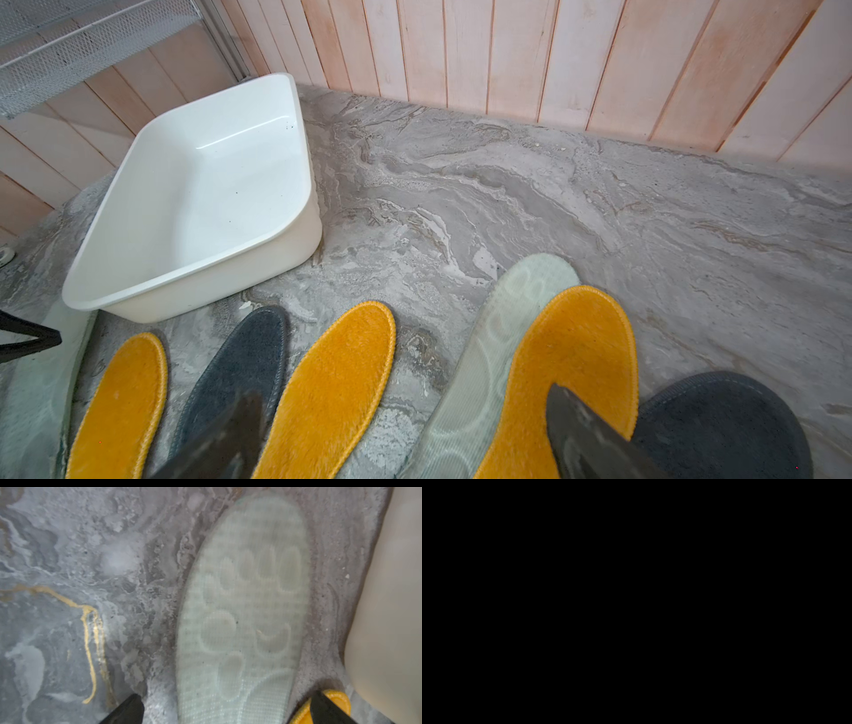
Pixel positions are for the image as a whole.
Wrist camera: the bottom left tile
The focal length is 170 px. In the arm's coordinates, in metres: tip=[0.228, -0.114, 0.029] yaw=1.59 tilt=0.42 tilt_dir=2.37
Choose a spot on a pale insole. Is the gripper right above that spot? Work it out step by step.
Pale insole: pixel (240, 618)
Going straight down, the gripper lands at: (218, 679)
Error right in the picture ≈ 0.015 m
Error up in the picture ≈ 0.038 m
Picture right, in the arm's axes = (cos(yaw), sin(yaw)) = (cos(1.59), sin(1.59)) = (-0.019, 1.000)
Picture up, in the arm's axes = (-sin(yaw), cos(yaw)) = (-1.000, -0.019)
Move = error right × picture right + error up × picture up = 0.015 × (-0.019, 1.000) + 0.038 × (-1.000, -0.019) = (-0.038, 0.014) m
Target = tip + move = (0.228, -0.114) + (-0.038, 0.014) = (0.190, -0.100) m
Length of the move = √((-0.038)² + 0.014²) = 0.040 m
Lined up (within 0.02 m)? 0.040 ≥ 0.02, so no
